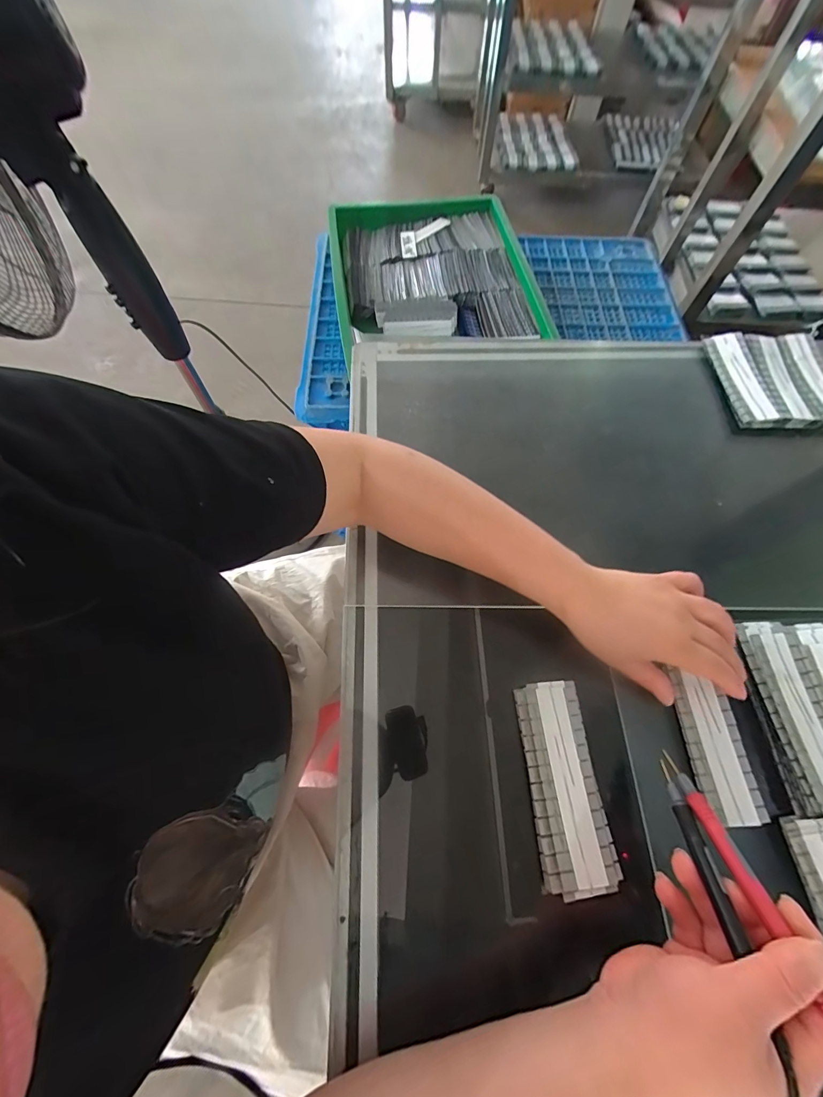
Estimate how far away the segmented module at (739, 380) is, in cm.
44.6
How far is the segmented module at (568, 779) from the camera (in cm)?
29.0
